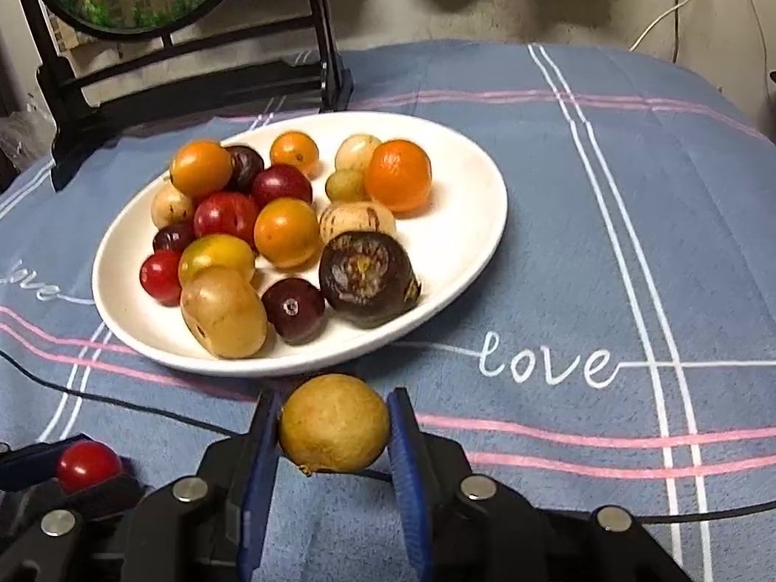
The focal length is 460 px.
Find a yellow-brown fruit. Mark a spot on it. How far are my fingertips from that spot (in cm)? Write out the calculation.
Where the fingertips would meet: pixel (340, 412), depth ~ 12.9 cm
Yellow-brown fruit: pixel (334, 422), depth ~ 10.6 cm
Forward = object depth - fingertip depth = 10.6 - 12.9 = -2.3 cm
Right of the fingertips ~ -0.2 cm
Down from the fingertips ~ -0.4 cm
Total distance = sqrt(forward**2 + right**2 + down**2) = sqrt((-2.3)**2 + (-0.2)**2 + (-0.4)**2) = 2.3 cm
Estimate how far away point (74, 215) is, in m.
0.384
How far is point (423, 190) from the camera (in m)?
0.263
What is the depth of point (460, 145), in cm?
28.4
